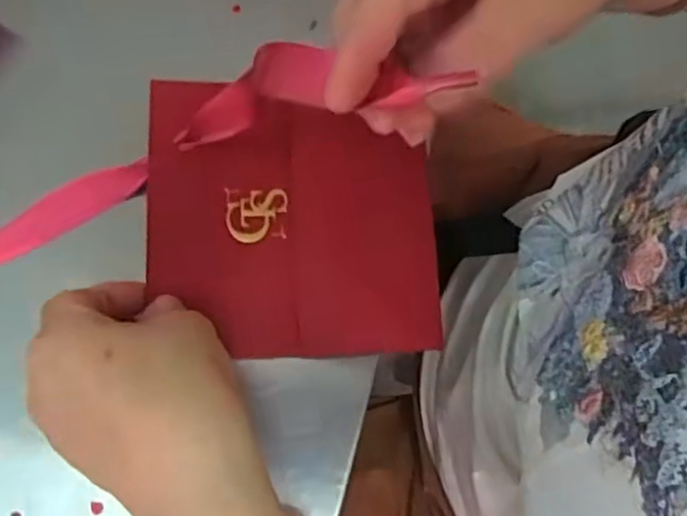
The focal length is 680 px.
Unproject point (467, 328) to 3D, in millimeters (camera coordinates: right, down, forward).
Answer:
(72, 41, 397)

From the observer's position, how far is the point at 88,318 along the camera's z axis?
255 mm

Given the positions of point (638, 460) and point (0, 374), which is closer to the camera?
point (638, 460)

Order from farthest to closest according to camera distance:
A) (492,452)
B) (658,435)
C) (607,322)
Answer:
(492,452)
(607,322)
(658,435)

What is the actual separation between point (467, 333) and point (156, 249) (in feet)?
0.597

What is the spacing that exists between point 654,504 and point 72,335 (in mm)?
201

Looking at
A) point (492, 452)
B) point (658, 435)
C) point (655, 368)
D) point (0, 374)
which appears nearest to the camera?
point (658, 435)

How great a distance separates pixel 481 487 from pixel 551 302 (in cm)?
10.9

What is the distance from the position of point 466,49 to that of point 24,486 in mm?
261

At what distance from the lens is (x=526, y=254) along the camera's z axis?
13.67 inches

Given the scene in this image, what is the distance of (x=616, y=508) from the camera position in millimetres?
225

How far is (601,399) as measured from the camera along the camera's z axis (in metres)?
0.258

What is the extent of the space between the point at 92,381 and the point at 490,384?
8.40 inches

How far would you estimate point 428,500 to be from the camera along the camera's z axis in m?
0.431

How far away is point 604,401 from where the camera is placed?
25.6 cm

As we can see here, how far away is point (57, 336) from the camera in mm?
247

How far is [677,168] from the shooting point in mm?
258

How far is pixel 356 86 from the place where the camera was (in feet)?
0.734

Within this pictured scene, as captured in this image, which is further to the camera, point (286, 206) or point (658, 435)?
point (286, 206)

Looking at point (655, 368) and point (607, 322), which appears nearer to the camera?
point (655, 368)

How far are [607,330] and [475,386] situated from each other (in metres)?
0.115

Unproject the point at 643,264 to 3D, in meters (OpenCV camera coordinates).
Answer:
(0.115, 0.002, 0.262)

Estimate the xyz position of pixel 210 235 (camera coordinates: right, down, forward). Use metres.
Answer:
(-0.065, -0.011, 0.332)
